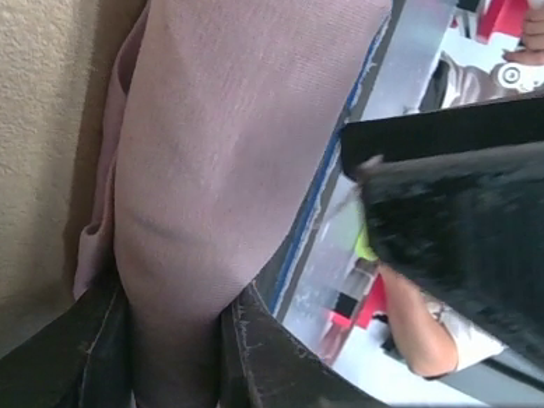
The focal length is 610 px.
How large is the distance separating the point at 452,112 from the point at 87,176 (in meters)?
0.085

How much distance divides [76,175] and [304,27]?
53 millimetres

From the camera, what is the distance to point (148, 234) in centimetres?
10.5

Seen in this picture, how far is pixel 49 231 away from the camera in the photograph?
0.380 feet

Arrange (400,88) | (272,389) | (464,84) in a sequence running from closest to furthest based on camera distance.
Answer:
(272,389), (400,88), (464,84)

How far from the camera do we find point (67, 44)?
0.097 metres

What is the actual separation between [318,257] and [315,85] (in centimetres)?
36.2

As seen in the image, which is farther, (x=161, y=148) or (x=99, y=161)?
(x=99, y=161)

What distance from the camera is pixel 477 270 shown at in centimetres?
8.1

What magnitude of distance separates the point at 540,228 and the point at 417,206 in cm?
1.5

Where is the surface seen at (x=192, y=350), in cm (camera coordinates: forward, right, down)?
(11.7, -1.6, 2.8)

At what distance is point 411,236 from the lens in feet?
0.267

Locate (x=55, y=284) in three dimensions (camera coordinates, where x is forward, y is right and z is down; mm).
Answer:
(125, -46, 17)

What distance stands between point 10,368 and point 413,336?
1027mm

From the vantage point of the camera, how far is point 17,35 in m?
0.085

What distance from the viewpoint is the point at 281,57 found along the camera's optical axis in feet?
0.317

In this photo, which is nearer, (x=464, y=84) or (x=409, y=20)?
(x=409, y=20)

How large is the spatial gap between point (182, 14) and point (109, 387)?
0.064 m

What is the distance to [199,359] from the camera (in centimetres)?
11.9

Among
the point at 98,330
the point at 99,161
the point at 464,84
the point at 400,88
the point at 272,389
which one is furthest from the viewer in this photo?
the point at 464,84

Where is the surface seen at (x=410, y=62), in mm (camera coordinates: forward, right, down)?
(516, 115, -120)

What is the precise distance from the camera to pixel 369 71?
359 mm

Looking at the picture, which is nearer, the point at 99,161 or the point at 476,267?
the point at 476,267
